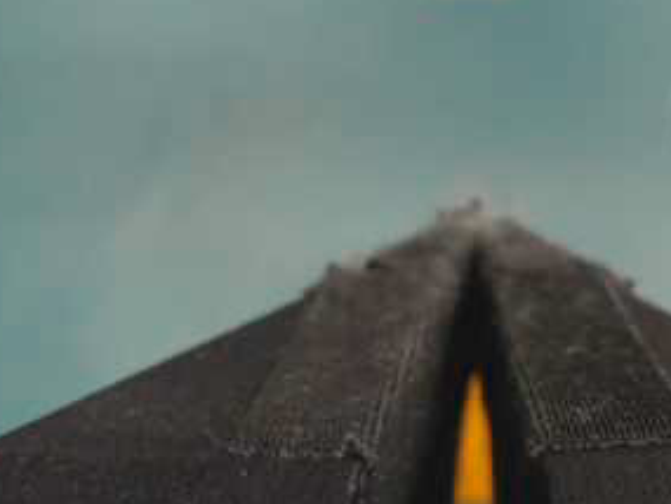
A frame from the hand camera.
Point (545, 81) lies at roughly 63.7 centimeters from the camera.
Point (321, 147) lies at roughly 60.7 centimeters from the camera.
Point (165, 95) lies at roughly 64.7 centimeters from the camera.
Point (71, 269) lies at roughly 55.3 centimeters from the camera.
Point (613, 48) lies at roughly 65.4 centimeters from the camera.
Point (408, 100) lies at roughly 63.1 centimeters from the camera.
